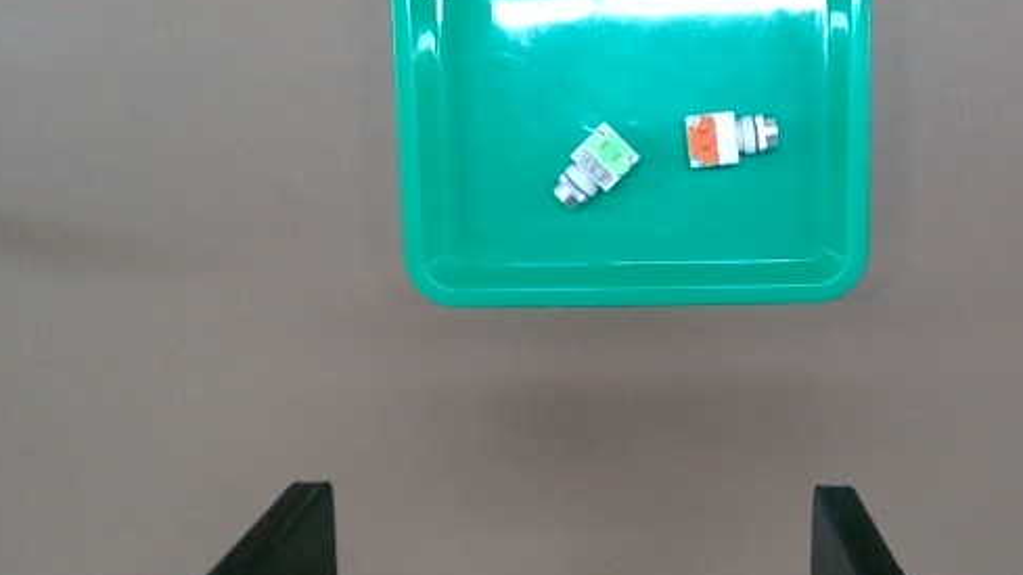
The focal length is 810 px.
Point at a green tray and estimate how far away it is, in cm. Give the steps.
Position in the image: (540, 36)
Edges: (400, 121), (868, 112)
Size in the image = √((868 − 400)² + (121 − 112)²) = 468 px
True size ≈ 32.9 cm
Depth = focal length × true size ÷ size in the image = 810 × 32.9 ÷ 468 = 56.9 cm
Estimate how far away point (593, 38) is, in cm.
59.0
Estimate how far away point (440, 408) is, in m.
0.62
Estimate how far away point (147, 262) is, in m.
0.62
